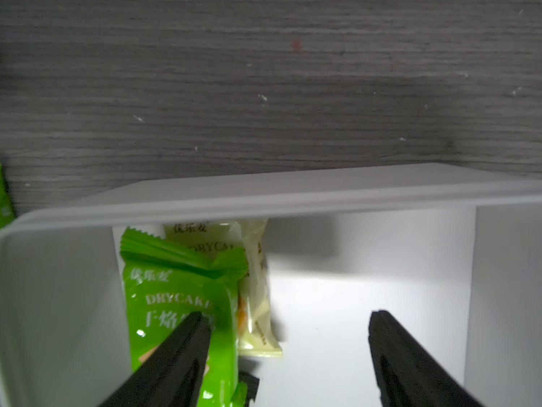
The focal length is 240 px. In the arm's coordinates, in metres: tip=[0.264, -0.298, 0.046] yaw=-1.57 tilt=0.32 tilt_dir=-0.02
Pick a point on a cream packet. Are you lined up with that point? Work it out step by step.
Cream packet: at (254, 310)
Spot straight below the gripper: (280, 284)
Gap right in the picture ≈ -0.012 m
Gap up in the picture ≈ -0.005 m
Picture right, in the arm's axes = (cos(yaw), sin(yaw)) = (cos(-1.57), sin(-1.57)) = (0.001, -1.000)
Picture up, in the arm's axes = (-sin(yaw), cos(yaw)) = (1.000, 0.001)
Move = gap right × picture right + gap up × picture up = -0.012 × (0.001, -1.000) + (-0.005) × (1.000, 0.001) = (-0.005, 0.012) m
Target = tip + move = (0.264, -0.298) + (-0.005, 0.012) = (0.259, -0.286) m
Distance to move = √((-0.005)² + 0.012²) = 0.013 m
Lined up (within 0.02 m)? 0.013 < 0.02, so yes
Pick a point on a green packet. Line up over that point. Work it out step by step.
Green packet: at (178, 299)
Spot straight below the gripper: (280, 284)
Gap right in the picture ≈ -0.040 m
Gap up in the picture ≈ 0.011 m (measured in the arm's xy plane; from this camera angle, the point appears below the landing spot)
Picture right, in the arm's axes = (cos(yaw), sin(yaw)) = (cos(-1.57), sin(-1.57)) = (0.001, -1.000)
Picture up, in the arm's axes = (-sin(yaw), cos(yaw)) = (1.000, 0.001)
Move = gap right × picture right + gap up × picture up = -0.040 × (0.001, -1.000) + 0.011 × (1.000, 0.001) = (0.011, 0.040) m
Target = tip + move = (0.264, -0.298) + (0.011, 0.040) = (0.275, -0.258) m
Distance to move = √(0.011² + 0.040²) = 0.041 m
Lined up to begin with (within 0.02 m)? 0.041 ≥ 0.02, so no
